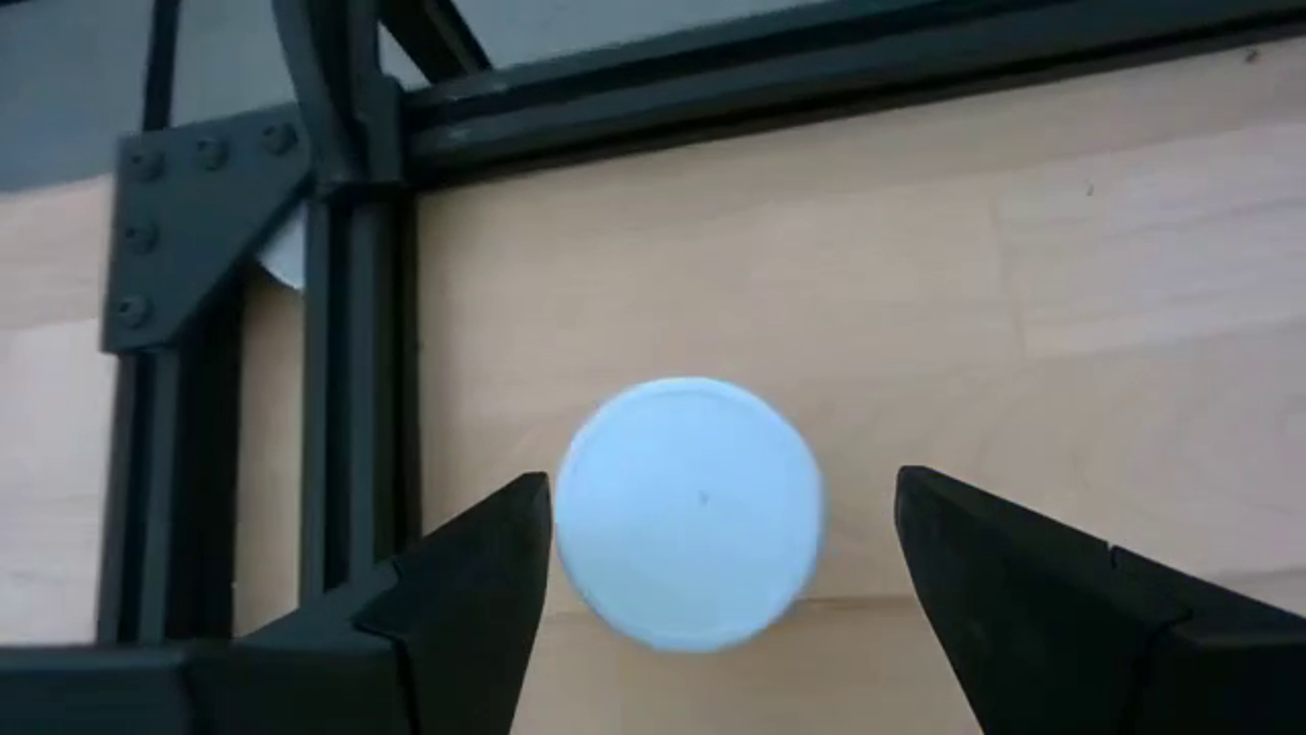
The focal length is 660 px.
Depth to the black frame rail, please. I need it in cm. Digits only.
16.3
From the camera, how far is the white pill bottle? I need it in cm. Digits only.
8.8
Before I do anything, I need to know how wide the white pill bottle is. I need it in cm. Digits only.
3.6
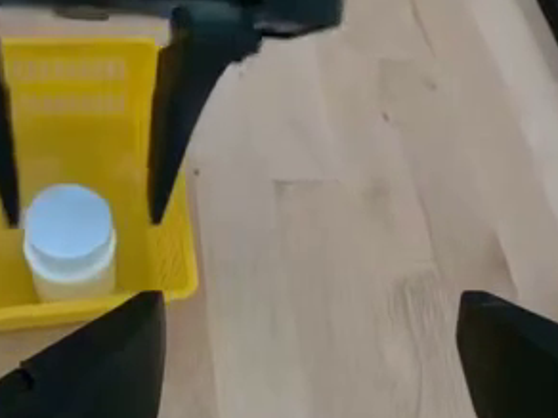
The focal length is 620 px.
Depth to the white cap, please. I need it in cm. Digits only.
25.4
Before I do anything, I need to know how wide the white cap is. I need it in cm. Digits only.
3.5
